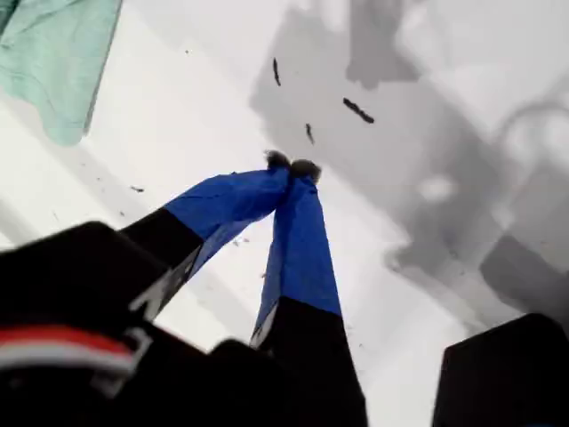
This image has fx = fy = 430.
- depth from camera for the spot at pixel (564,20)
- 15.4 centimeters
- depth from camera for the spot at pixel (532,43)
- 16.3 centimeters
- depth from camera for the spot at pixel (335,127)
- 22.1 centimeters
